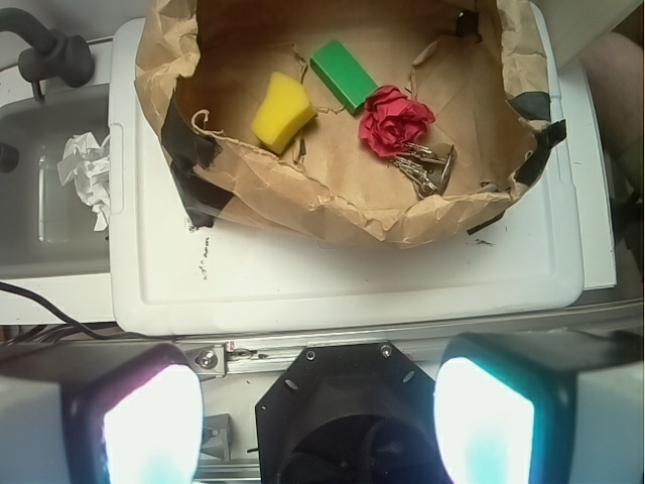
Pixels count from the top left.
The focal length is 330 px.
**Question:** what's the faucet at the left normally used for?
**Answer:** It's used to run water into the sink.

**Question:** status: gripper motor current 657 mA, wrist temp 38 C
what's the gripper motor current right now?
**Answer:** 657 mA

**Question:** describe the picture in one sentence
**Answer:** A gripper camera looks down at a brown paper bin holding a yellow block, a green block, crumpled red paper and some keys, set on a white lid beside a grey sink.

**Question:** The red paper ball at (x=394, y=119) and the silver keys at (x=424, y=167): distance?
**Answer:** 5.5 cm

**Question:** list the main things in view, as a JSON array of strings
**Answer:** ["brown paper bin with black tape", "yellow block", "green block", "crumpled red paper", "bunch of keys", "white lid", "sink", "faucet", "crumpled white paper", "black cable"]

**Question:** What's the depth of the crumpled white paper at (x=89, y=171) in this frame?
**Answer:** 32.1 cm

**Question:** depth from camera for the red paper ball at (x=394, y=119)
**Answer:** 25.4 cm

